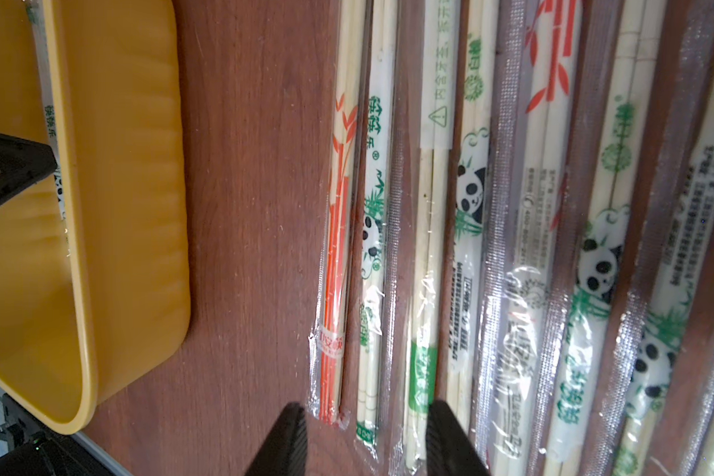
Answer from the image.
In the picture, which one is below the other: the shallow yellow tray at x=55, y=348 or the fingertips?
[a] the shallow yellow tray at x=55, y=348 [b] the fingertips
[b]
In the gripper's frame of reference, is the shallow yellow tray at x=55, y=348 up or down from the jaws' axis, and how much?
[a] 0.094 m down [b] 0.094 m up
[a]
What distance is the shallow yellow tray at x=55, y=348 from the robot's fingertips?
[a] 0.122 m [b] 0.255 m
[b]
